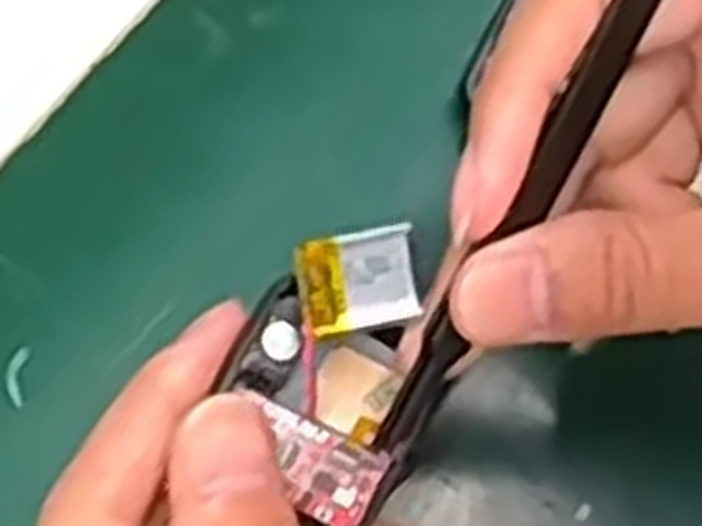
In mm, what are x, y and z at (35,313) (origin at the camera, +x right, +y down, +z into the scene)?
(-73, 12, 349)

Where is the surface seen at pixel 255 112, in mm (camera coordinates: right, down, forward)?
(-23, -37, 367)

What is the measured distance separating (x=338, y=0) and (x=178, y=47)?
0.138 ft

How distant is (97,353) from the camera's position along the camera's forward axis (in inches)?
13.69

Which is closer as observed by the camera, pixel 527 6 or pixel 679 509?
pixel 527 6

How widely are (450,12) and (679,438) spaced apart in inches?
4.65

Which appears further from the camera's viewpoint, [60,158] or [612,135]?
[60,158]

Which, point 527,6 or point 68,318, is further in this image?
point 68,318

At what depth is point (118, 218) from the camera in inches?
14.07

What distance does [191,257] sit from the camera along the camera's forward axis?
355mm

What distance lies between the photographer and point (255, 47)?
0.37 meters

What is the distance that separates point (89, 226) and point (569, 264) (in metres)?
0.14

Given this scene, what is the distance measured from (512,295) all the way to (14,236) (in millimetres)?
145

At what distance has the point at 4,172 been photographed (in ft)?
1.18

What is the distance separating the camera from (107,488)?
0.25 metres

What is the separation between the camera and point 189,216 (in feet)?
1.18

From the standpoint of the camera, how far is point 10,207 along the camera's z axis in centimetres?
35.7

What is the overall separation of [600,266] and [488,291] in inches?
0.78

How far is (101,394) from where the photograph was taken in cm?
34.5

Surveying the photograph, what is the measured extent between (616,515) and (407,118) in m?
0.11

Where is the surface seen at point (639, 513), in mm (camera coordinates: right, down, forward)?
(65, 56, 346)
